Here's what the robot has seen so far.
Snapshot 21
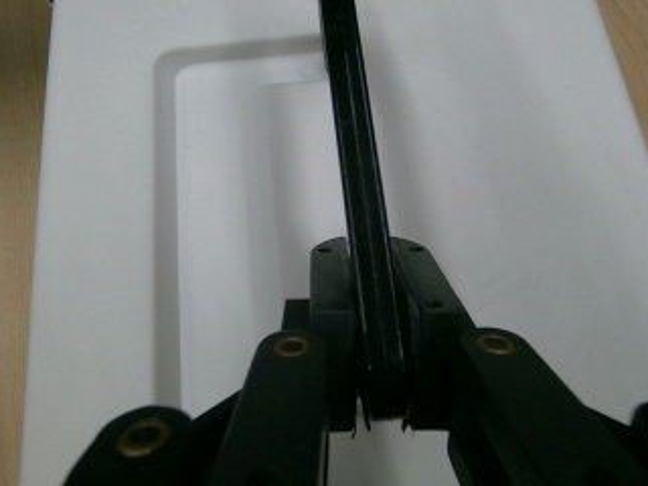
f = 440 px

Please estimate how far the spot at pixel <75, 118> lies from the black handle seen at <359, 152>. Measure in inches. 6.0
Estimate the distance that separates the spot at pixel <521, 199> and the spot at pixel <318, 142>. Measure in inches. 3.3
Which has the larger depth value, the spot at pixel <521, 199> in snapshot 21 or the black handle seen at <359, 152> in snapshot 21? spot at pixel <521, 199> in snapshot 21
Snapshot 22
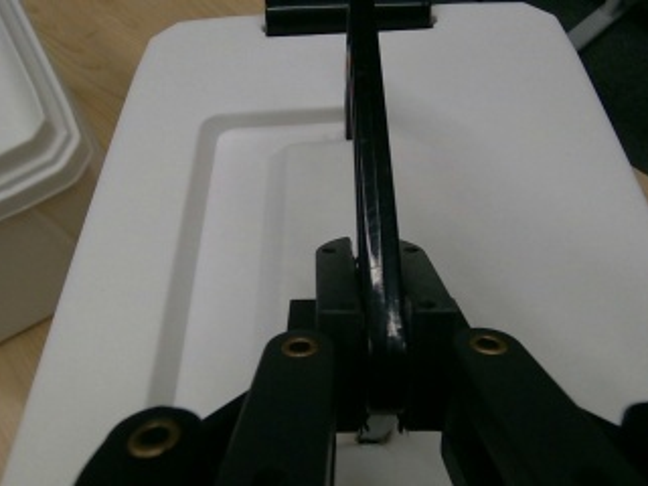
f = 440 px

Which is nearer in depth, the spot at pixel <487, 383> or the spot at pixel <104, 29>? spot at pixel <487, 383>
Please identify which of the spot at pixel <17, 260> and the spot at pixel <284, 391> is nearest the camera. spot at pixel <284, 391>
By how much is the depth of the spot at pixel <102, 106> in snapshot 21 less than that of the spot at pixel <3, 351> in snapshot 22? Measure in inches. 4.2
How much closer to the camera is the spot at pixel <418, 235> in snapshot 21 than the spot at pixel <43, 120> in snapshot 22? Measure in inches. 1.5
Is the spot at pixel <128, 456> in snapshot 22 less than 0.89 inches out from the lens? No.
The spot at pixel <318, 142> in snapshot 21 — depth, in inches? 7.3
